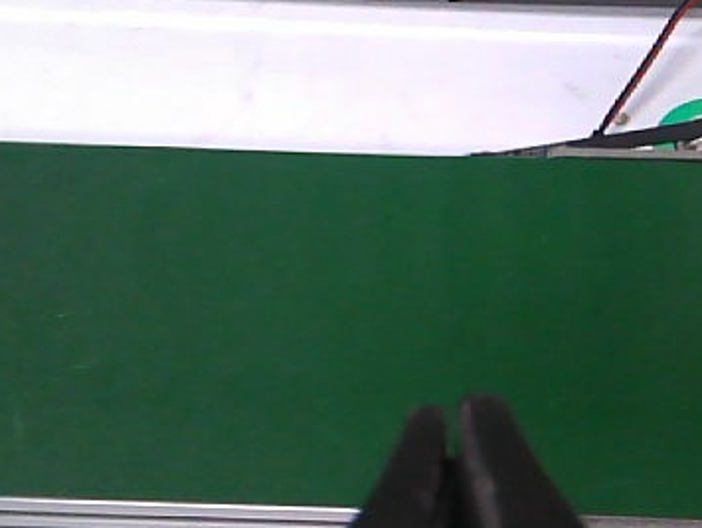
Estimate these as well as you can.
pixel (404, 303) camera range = 34.5 centimetres
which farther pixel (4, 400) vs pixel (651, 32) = pixel (651, 32)
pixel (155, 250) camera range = 36.6 centimetres
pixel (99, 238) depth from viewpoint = 37.1 centimetres
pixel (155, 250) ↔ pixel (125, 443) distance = 7.7 centimetres
